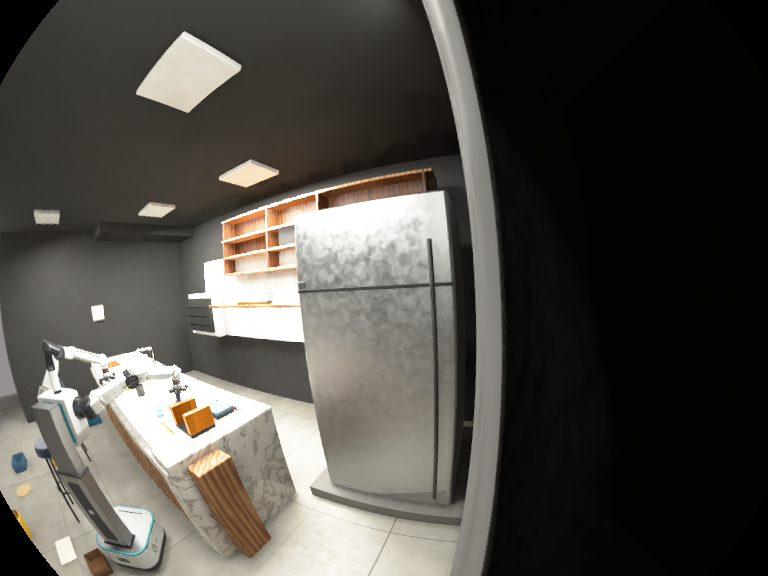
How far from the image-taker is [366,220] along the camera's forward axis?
56.02 inches

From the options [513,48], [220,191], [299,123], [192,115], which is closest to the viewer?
[513,48]

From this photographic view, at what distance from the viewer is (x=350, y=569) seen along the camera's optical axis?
37.09 inches

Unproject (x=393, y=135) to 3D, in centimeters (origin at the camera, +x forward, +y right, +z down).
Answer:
(209.7, 8.6, -138.3)

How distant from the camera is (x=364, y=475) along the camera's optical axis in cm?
158.2

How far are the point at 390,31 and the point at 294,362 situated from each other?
12.343 feet

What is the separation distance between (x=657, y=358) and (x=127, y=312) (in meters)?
5.949

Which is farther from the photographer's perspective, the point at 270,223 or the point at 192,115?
the point at 270,223

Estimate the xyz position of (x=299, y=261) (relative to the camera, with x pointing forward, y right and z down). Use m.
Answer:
(1.597, -0.536, -0.168)

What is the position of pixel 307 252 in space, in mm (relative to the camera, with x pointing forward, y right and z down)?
(1571, -476, -221)

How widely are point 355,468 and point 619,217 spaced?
204.6cm

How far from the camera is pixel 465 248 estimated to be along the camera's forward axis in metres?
2.606

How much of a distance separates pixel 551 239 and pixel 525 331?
0.354 metres

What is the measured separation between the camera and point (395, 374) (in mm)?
1435

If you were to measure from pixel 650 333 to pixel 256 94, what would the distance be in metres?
2.007

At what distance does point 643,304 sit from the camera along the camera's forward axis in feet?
0.425

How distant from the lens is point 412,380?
140.3 cm

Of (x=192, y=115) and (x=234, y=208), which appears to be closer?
(x=192, y=115)

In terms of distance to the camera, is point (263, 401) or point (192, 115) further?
point (263, 401)

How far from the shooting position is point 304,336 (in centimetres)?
163.0

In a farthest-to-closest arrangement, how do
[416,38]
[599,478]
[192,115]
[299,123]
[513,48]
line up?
[299,123] > [192,115] > [416,38] > [513,48] > [599,478]

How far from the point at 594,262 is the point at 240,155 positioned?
2724 mm

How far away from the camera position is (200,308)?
3.403 meters
